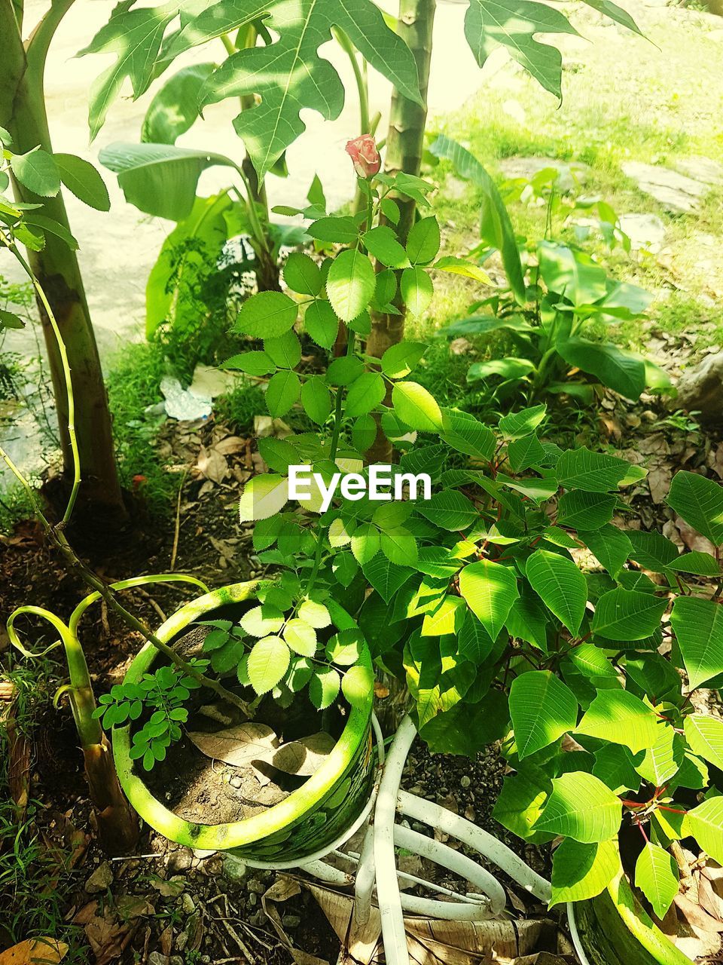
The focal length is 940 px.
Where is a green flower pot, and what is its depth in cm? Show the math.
Pixel: (286, 816)
Endpoints: (144, 647), (334, 841)
Size in pixels = √((334 − 144)² + (841 − 647)²) = 272 px
Actual size ≈ 27.0 cm
Distance from the camera = focal length × actual size ÷ size in pixels = 940 × 27.0 ÷ 272 = 93.3 cm
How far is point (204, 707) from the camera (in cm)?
103.1
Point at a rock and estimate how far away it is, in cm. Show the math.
Pixel: (667, 186)
Endpoints: (623, 166), (700, 200)
Size in pixels = √((700 − 623)² + (200 − 166)²) = 84 px
Actual size ≈ 24.4 cm
Distance from the camera = focal length × actual size ÷ size in pixels = 940 × 24.4 ÷ 84 = 273.0 cm
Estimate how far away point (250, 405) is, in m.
1.772
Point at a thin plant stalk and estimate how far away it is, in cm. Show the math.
Pixel: (89, 737)
Endpoints: (41, 608), (128, 851)
Size in pixels = √((128 − 41)² + (851 − 608)²) = 258 px
Actual size ≈ 28.1 cm
Distance from the camera = focal length × actual size ÷ size in pixels = 940 × 28.1 ÷ 258 = 102.4 cm
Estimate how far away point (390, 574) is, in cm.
95.9
